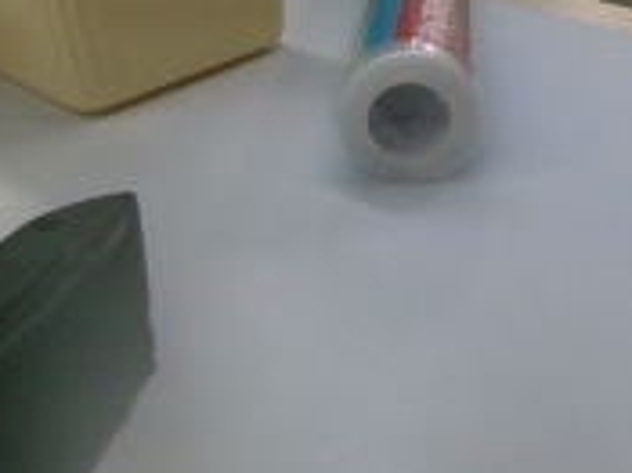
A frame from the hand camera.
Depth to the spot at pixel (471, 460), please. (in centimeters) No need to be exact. ~21cm.
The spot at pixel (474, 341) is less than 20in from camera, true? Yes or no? Yes.
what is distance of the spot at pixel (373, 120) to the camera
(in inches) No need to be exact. ~12in.
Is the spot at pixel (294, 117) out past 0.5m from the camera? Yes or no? No.
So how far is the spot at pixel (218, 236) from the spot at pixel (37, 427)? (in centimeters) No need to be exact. ~23cm.
